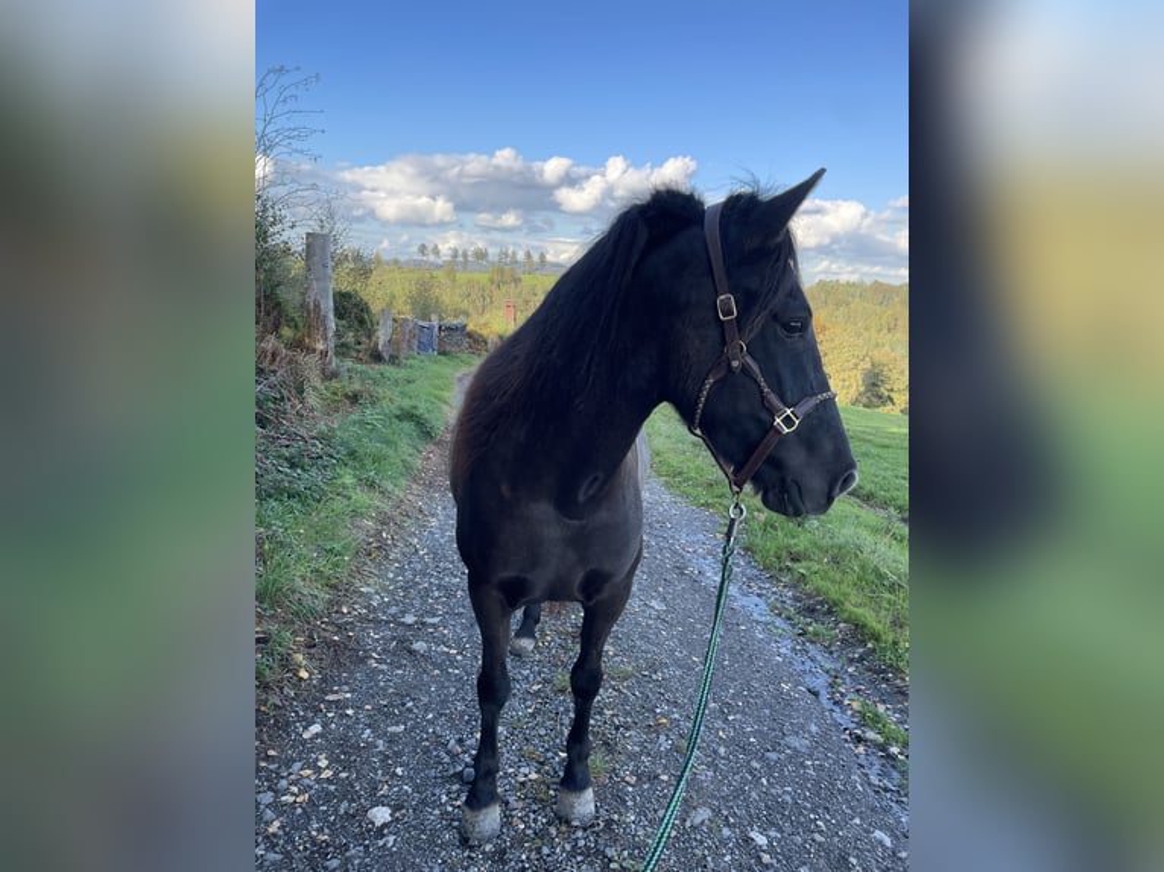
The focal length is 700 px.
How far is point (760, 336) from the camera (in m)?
1.489
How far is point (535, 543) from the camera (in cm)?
185.3
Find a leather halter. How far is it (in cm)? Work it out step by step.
Location: (743, 363)
Endpoints: (710, 208), (762, 464)
Size in pixels = √((762 − 710)² + (464 − 208)²) = 261 px
True size ≈ 54.7 cm
Distance from the camera = focal length × true size / size in pixels = 700 × 54.7 / 261 = 146.7 cm
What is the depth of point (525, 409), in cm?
174.2
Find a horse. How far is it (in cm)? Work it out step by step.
Location: (591, 420)
Endpoints: (464, 834), (815, 173)
Size in pixels = √((815 − 464)² + (834 − 173)²) = 748 px
True size ≈ 169.7 cm
Distance from the camera = focal length × true size / size in pixels = 700 × 169.7 / 748 = 158.8 cm
